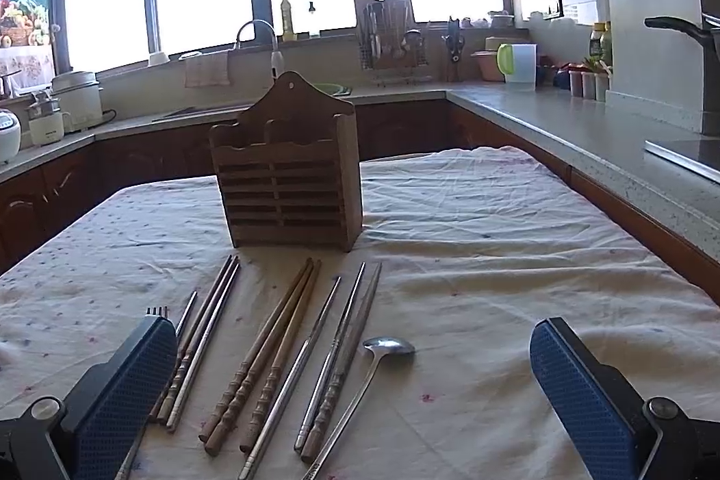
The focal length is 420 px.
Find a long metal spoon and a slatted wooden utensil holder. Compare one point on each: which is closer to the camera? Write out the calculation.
Long metal spoon: at (337, 425), depth ≈ 21.0 cm
Slatted wooden utensil holder: at (291, 183), depth ≈ 42.3 cm
Depths: 21.0 < 42.3
Closer to the camera: long metal spoon
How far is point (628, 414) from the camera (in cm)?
6.1
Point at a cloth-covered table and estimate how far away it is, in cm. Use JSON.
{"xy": [515, 274], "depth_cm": 34.2}
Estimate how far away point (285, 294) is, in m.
0.35
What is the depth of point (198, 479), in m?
0.17
